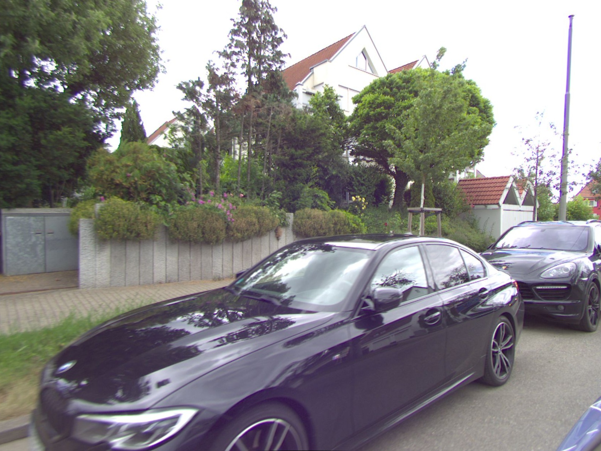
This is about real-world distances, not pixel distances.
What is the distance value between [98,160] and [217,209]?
2676 mm

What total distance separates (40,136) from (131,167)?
176cm

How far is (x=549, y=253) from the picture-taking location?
5.84m

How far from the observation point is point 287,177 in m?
11.0

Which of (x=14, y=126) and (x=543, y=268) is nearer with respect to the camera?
(x=543, y=268)

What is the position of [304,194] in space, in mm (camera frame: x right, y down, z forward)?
(103, -864, 10691)

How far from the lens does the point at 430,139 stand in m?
8.89

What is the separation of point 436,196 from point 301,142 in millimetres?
9423

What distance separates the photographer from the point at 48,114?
7510 millimetres

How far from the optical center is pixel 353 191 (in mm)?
17308

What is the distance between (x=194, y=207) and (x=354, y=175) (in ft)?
34.1

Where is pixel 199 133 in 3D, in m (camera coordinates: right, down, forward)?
(-2.47, -2.15, 9.09)

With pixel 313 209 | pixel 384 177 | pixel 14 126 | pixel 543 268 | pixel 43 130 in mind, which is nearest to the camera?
pixel 543 268

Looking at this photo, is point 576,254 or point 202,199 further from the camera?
point 202,199

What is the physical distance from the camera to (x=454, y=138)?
7865mm

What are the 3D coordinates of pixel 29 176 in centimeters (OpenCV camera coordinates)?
(-538, -94, 744)

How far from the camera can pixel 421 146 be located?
28.7ft

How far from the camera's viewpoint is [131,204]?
7307mm

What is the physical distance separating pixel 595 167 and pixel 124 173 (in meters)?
26.3

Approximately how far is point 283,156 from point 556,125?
31.2ft

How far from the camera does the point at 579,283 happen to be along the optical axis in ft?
17.2

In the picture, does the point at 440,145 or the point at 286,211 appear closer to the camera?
the point at 440,145

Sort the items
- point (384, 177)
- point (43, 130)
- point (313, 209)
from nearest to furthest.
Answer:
point (43, 130) → point (313, 209) → point (384, 177)
